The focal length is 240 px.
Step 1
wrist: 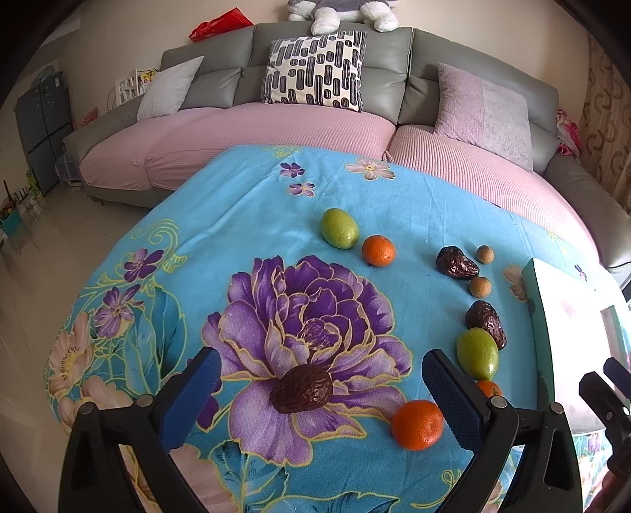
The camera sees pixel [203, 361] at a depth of 0.089 meters.
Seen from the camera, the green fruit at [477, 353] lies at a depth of 0.160 meters.
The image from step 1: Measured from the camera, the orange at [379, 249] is 0.234 meters away.
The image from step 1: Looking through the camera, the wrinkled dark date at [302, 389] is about 0.143 meters away.
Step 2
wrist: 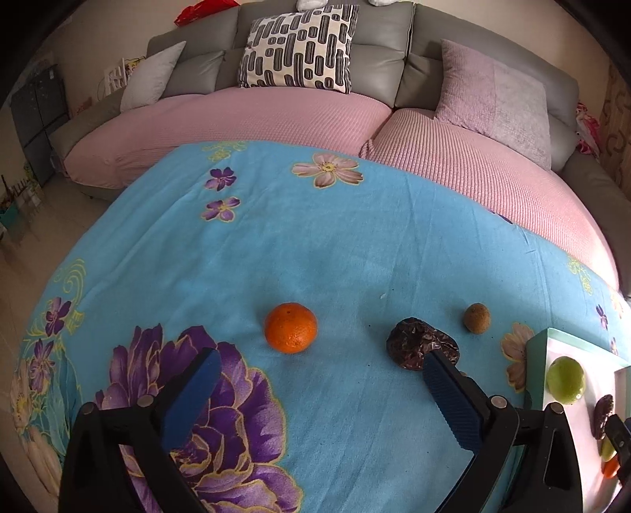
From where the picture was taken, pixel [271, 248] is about 0.207 meters away.
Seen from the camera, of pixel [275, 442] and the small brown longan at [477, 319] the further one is the small brown longan at [477, 319].
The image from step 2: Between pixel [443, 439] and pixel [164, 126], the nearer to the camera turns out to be pixel [443, 439].
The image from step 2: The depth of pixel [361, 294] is 0.187 meters.
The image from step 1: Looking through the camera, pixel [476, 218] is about 0.321 meters away.
